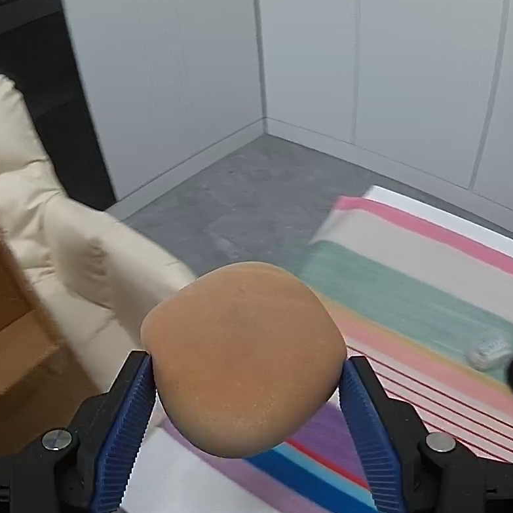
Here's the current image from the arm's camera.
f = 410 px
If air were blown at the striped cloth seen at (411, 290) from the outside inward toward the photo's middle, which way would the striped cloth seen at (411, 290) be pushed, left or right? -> left
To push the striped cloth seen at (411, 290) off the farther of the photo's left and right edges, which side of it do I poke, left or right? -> right
